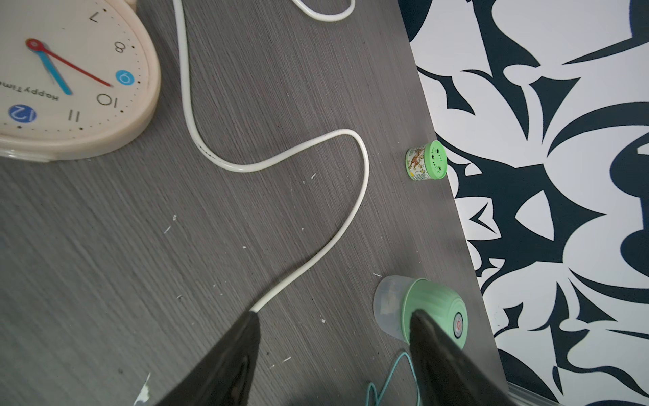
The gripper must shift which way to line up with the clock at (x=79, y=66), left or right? Left, as far as I can tell.
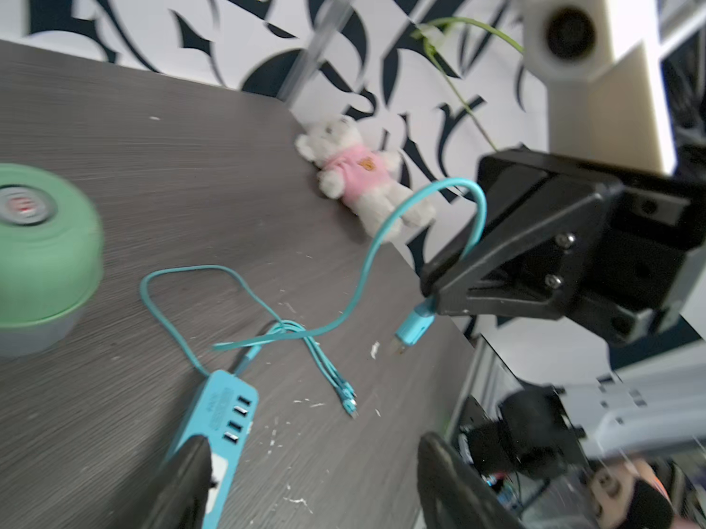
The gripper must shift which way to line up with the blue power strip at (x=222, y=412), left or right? Left, as far as I can tell.
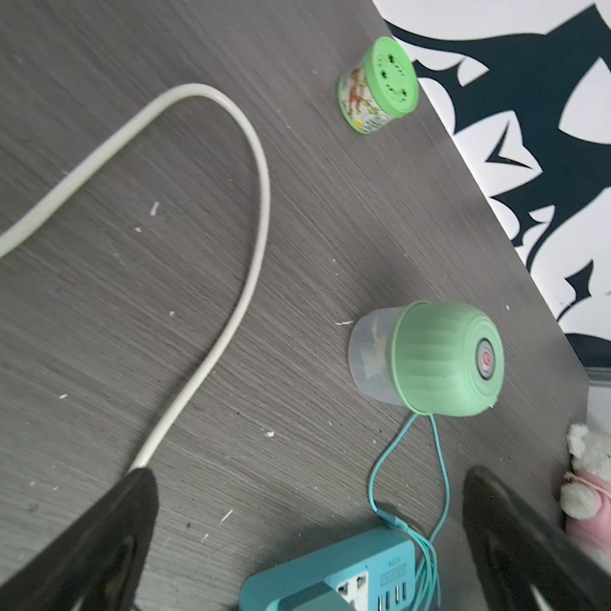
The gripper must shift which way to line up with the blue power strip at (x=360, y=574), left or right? Right, as far as I can tell.
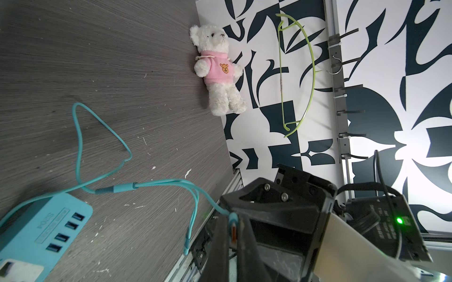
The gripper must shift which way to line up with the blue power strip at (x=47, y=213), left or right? Left, as far as I can tell.
